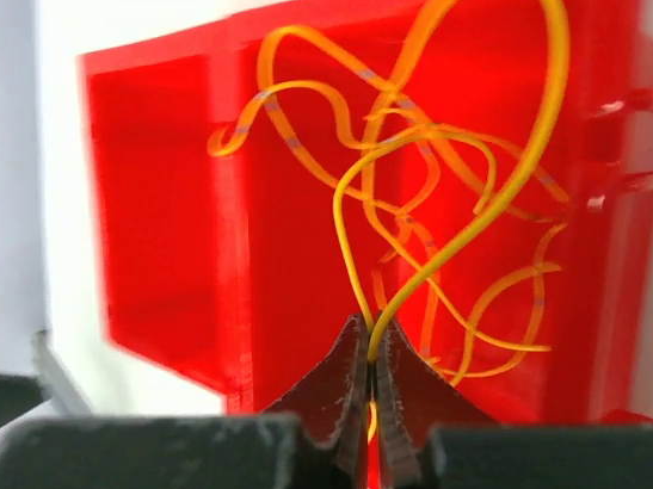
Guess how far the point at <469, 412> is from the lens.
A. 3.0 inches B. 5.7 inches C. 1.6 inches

A.

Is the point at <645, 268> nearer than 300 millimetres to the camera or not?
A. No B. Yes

B.

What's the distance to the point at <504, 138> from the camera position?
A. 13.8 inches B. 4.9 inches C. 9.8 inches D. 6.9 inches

D.

